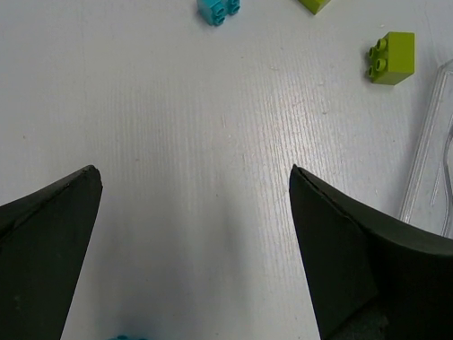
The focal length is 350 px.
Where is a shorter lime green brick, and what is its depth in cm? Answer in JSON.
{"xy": [391, 56], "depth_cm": 25.9}
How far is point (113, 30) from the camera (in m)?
0.31
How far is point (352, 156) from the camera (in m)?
0.28
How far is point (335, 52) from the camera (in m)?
0.29
